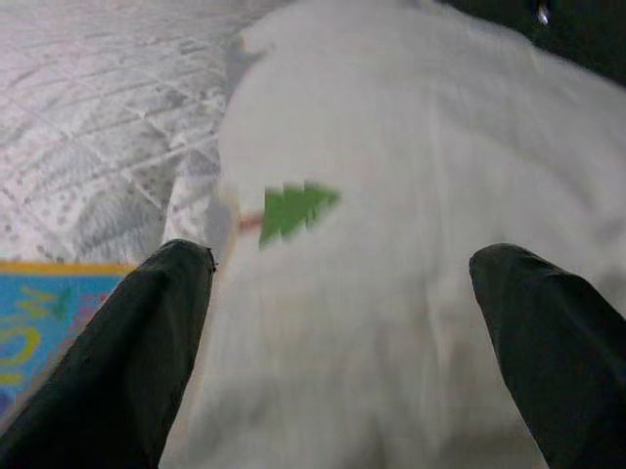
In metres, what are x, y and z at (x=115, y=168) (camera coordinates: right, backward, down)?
(-0.233, -0.465, -0.074)

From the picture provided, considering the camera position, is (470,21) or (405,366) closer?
(405,366)

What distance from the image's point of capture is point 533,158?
0.656 feet

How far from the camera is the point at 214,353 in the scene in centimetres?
19.1

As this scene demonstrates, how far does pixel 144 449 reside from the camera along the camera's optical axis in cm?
6.7

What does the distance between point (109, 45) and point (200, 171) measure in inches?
19.63

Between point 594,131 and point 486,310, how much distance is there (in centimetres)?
17.2

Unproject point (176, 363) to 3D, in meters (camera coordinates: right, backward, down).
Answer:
(-0.027, -0.079, 0.026)

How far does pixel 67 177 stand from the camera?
444mm

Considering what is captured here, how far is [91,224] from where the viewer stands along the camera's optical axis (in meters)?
0.392

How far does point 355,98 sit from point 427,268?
128 mm

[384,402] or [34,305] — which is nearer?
[384,402]

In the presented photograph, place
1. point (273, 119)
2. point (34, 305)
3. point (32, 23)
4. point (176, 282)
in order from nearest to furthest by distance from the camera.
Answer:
point (176, 282) → point (273, 119) → point (34, 305) → point (32, 23)

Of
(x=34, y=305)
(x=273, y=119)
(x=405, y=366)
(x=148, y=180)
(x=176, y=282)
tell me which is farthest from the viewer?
(x=148, y=180)

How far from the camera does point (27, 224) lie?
383 millimetres

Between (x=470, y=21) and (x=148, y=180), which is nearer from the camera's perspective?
(x=470, y=21)

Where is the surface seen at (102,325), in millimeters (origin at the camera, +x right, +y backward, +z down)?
(-34, -63, 15)

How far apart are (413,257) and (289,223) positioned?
0.067 meters

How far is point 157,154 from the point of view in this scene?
49.4 cm

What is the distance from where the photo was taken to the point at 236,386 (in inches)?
7.32

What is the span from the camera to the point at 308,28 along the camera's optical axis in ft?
1.171

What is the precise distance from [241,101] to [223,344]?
211 mm

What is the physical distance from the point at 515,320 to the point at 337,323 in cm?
10.6
